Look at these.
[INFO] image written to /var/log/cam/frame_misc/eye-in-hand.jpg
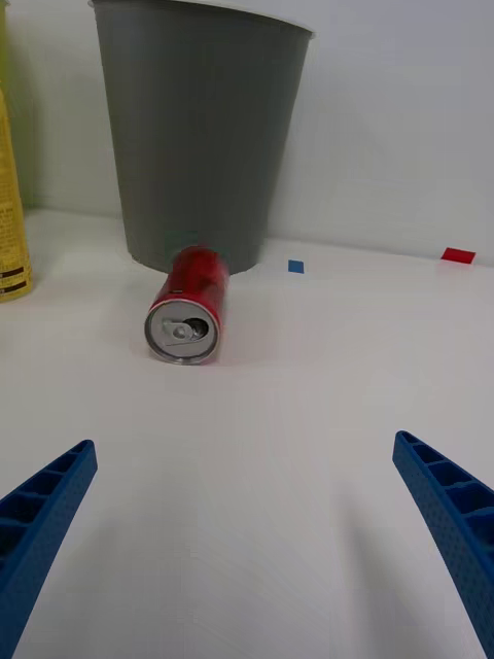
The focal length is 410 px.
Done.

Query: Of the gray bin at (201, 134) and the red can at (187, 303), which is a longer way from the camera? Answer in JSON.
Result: {"result": "gray bin"}
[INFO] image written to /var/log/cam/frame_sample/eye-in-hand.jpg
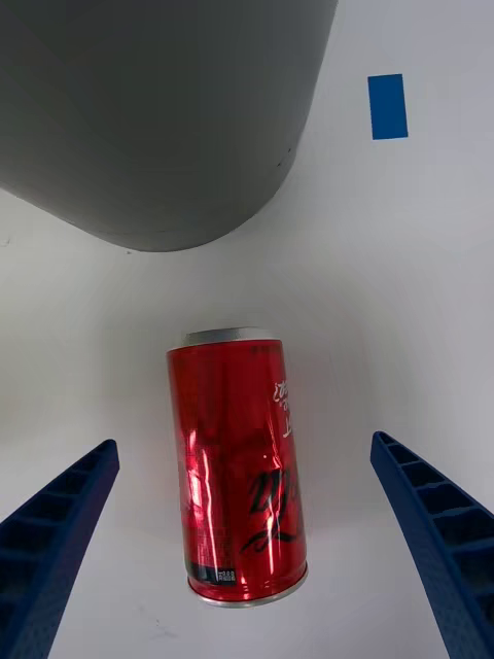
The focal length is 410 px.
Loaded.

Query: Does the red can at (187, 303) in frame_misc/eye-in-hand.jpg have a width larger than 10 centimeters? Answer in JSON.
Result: {"result": false}
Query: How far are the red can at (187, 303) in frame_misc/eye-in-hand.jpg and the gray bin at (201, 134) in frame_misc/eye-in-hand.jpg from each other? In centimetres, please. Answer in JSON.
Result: {"result_cm": 17.3}
